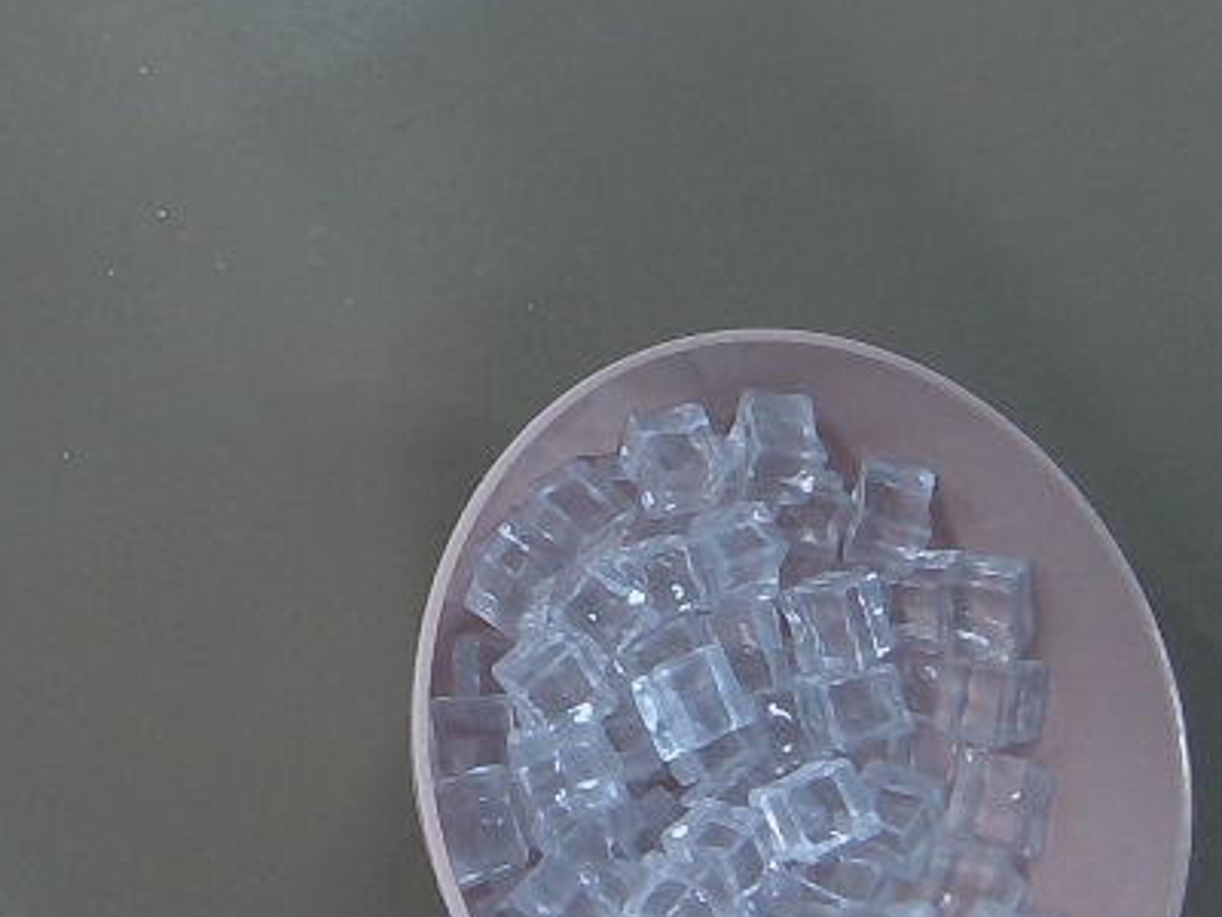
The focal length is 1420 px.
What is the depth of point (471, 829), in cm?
33.5
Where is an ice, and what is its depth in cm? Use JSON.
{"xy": [478, 802], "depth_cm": 34.0}
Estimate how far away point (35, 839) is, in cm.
37.9
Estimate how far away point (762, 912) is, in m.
0.36
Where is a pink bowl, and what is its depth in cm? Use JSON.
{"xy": [1110, 875], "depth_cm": 35.9}
